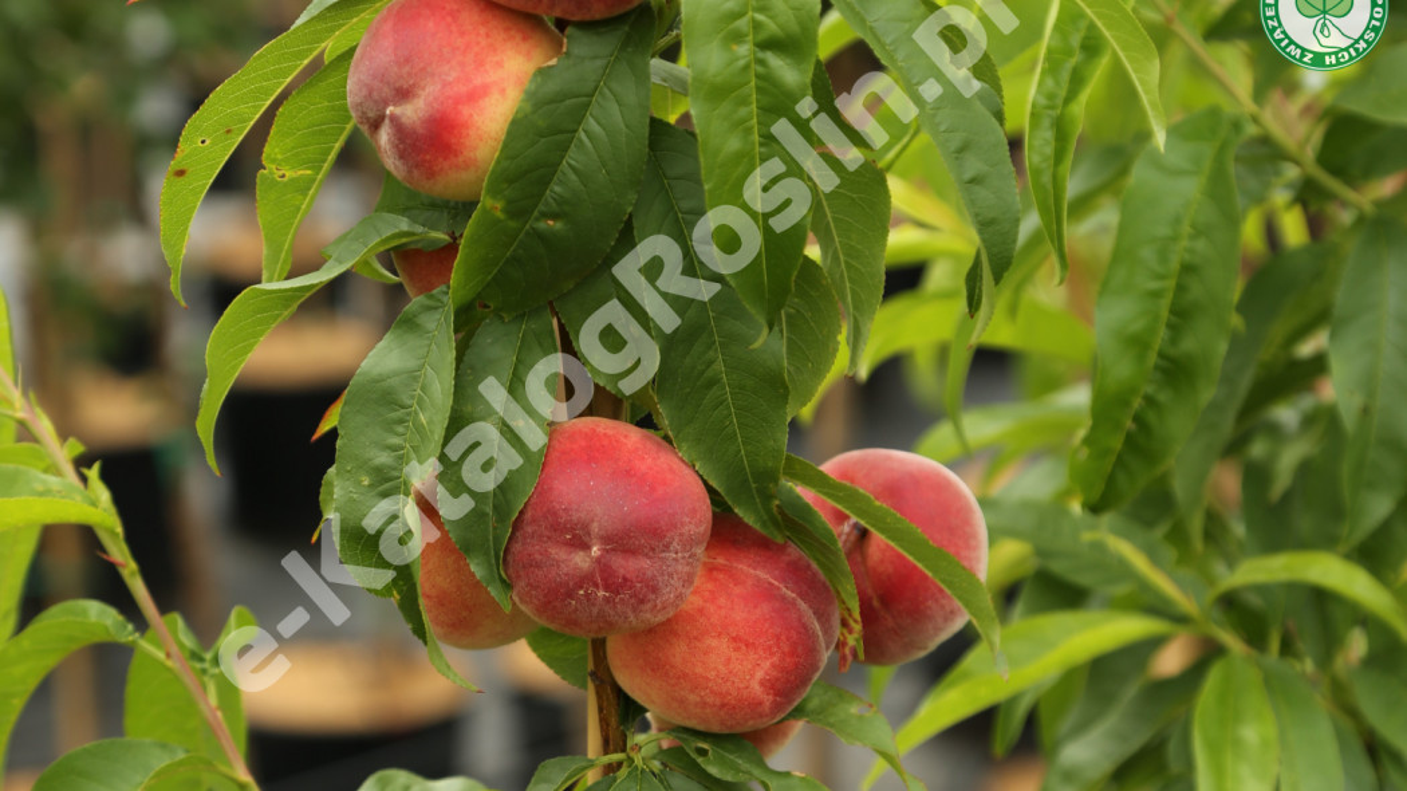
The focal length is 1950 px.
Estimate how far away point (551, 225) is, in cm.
55.2
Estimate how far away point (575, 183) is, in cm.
55.3
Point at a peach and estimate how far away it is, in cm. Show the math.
Position in the image: (733, 637)
Edge pixels: (651, 709), (815, 566)
Apparent size = √((815 - 651)² + (709 - 566)²) = 218 px
Physical size ≈ 6.6 cm
Distance from the camera = focal length × physical size / apparent size = 1950 × 6.6 / 218 = 59.0 cm
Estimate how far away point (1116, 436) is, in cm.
70.4
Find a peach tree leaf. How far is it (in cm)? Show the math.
Position in the image: (713, 350)
Edge pixels: (654, 125), (767, 534)
Apparent size = √((767 - 654)² + (534 - 125)²) = 424 px
Physical size ≈ 12.3 cm
Distance from the camera = focal length × physical size / apparent size = 1950 × 12.3 / 424 = 56.6 cm
